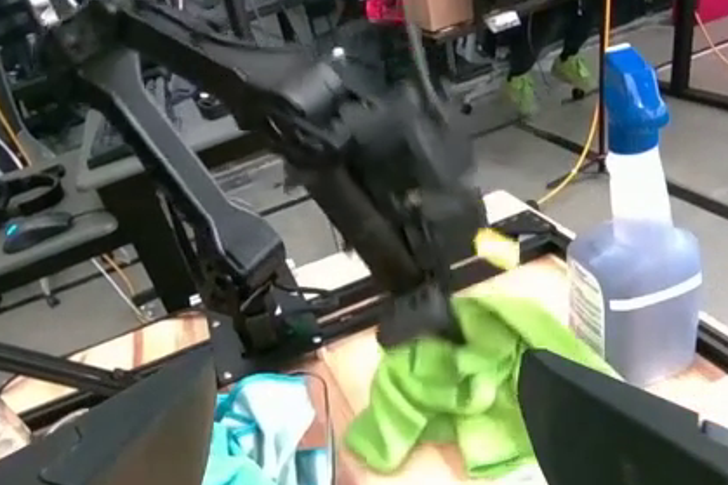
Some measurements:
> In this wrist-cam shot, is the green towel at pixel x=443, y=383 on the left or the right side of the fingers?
right
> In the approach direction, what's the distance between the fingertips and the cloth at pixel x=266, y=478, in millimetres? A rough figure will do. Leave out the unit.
239
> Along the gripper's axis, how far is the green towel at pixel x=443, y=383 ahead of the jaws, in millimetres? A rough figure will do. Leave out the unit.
337
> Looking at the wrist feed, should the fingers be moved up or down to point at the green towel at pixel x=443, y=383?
down
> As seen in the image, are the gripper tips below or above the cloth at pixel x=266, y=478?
above
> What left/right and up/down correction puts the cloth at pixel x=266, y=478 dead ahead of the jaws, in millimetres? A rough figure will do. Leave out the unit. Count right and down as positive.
[-52, 230]
